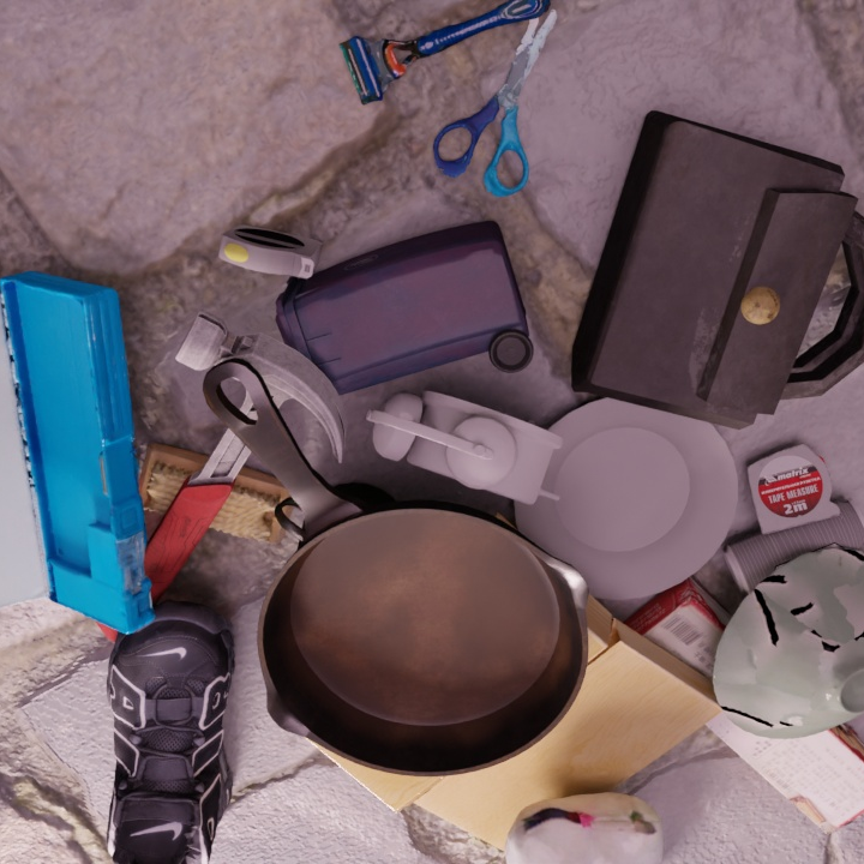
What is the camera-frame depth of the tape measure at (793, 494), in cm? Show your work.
Edges: (751, 497), (829, 476)
True size across the view ≈ 6.2 cm
Apparent size = √((829 - 751)² + (497 - 476)²) = 81 px
Focal length ≈ 1100 px
Distance = focal length · true size / apparent size = 1100 · 6.2 / 81 = 84.2 cm
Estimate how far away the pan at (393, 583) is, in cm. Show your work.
Edges: (203, 391), (588, 631)
True size across the view ≈ 30.9 cm
Apparent size = √((588 - 203)² + (631 - 391)²) = 454 px
Distance = focal length · true size / apparent size = 1100 · 30.9 / 454 = 74.9 cm
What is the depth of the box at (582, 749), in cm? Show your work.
Edges: (393, 810), (672, 654)
True size across the view ≈ 25.5 cm
Apparent size = √((672 - 393)² + (810 - 654)²) = 320 px
Distance = focal length · true size / apparent size = 1100 · 25.5 / 320 = 87.7 cm
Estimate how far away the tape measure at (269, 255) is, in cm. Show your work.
Edges: (221, 241), (317, 260)
True size across the view ≈ 6.6 cm
Apparent size = √((317 - 221)² + (260 - 241)²) = 98 px
Distance = focal length · true size / apparent size = 1100 · 6.6 / 98 = 74.1 cm
